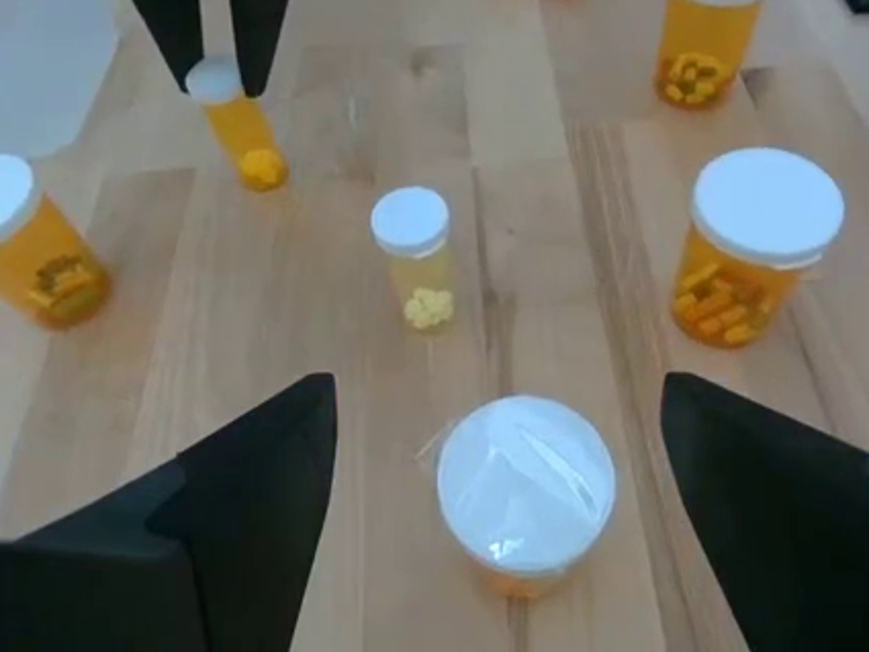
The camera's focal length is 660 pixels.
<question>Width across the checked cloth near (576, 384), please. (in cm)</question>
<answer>I'd need a view that shows the checked cloth, and this one doesn't.</answer>
